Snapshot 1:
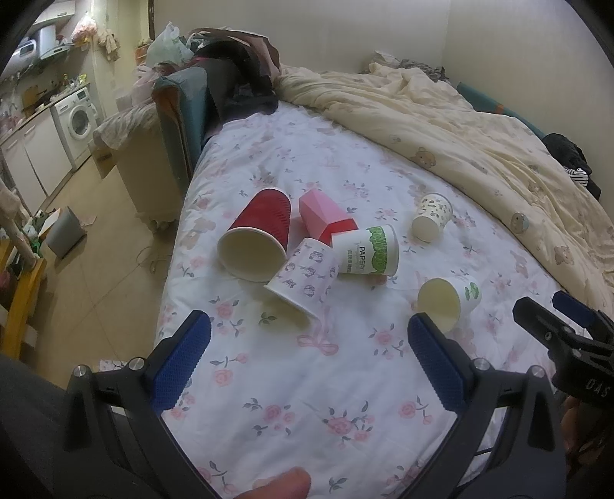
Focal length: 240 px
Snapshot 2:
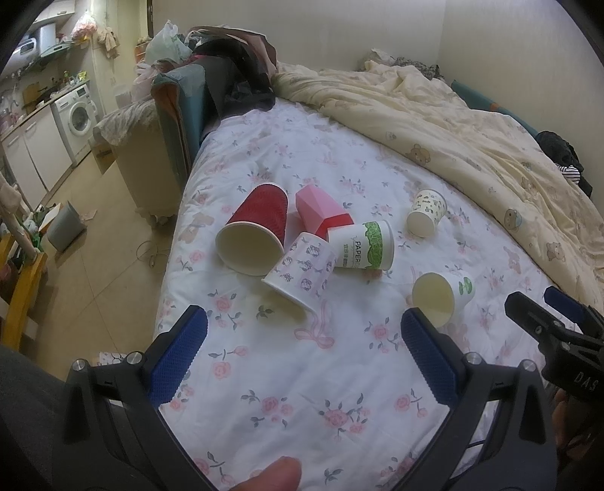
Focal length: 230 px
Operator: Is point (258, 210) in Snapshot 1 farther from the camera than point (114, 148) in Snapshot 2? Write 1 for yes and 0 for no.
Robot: 0
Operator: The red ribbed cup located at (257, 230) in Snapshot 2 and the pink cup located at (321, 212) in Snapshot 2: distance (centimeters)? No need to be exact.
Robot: 10 cm
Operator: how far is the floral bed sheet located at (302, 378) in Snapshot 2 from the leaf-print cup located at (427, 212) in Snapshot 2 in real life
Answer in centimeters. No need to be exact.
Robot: 31 cm
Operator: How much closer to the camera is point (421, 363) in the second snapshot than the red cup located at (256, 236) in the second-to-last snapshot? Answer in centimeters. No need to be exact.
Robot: 17 cm
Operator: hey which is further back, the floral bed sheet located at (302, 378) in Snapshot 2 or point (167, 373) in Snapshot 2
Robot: the floral bed sheet located at (302, 378) in Snapshot 2
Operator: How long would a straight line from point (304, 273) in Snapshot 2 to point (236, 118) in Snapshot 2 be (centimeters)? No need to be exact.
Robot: 58 cm
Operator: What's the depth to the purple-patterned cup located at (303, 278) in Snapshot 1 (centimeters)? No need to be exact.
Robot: 23 cm
